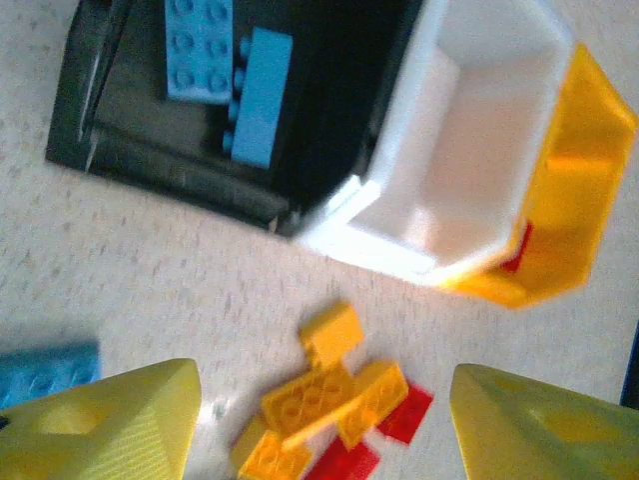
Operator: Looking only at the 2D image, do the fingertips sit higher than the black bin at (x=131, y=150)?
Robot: no
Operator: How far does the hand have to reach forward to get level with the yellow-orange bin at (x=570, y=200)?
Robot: roughly 24.5 cm
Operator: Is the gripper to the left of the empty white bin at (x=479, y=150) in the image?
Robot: yes
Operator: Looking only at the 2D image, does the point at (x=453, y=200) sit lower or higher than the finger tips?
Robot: higher
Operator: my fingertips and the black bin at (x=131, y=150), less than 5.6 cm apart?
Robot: no
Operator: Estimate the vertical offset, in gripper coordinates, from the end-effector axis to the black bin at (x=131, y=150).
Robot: up: 3.3 cm
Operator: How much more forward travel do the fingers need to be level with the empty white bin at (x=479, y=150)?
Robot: roughly 20.2 cm
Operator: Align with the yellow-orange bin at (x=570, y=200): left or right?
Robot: right
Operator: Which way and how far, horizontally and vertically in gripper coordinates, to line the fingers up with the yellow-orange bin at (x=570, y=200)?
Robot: right: 20.9 cm, down: 4.7 cm
